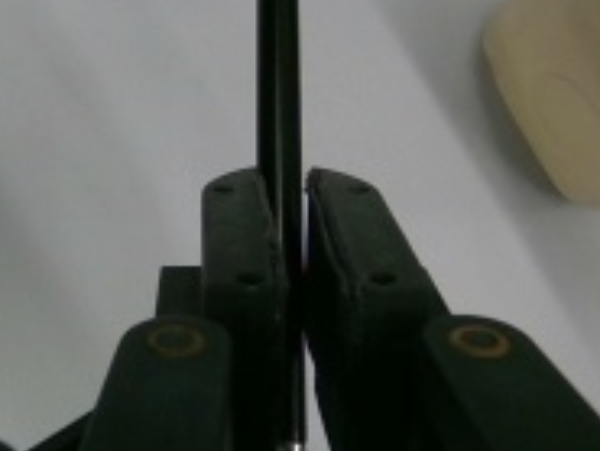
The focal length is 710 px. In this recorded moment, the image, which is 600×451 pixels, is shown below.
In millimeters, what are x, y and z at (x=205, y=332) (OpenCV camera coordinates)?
(-10, 11, 71)

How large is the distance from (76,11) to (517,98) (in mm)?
151

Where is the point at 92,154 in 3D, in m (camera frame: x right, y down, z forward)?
(-0.071, -0.024, 0.233)

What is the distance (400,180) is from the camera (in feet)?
0.822

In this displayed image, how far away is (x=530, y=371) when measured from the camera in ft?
0.225

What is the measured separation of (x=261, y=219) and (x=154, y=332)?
0.85 inches

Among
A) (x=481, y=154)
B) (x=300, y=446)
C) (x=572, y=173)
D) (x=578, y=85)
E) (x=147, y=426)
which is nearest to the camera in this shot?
(x=147, y=426)

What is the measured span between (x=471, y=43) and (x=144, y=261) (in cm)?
13.7

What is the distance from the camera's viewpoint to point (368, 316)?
7.6cm

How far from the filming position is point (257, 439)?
0.080 metres

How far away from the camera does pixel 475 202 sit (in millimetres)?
255

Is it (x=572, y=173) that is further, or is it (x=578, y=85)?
(x=572, y=173)

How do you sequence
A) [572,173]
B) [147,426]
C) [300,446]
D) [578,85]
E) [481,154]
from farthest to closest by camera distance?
[481,154] > [572,173] > [578,85] > [300,446] > [147,426]

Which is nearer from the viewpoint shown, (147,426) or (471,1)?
(147,426)

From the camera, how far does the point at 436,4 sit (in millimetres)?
250

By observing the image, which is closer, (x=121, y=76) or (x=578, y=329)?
(x=121, y=76)

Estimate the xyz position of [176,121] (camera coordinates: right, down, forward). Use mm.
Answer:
(-43, -36, 237)

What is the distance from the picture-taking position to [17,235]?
23.0 cm

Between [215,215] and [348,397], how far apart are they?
2.6 centimetres

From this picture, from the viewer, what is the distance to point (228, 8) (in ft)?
0.783

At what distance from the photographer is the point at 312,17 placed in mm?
244

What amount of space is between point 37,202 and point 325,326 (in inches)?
6.81
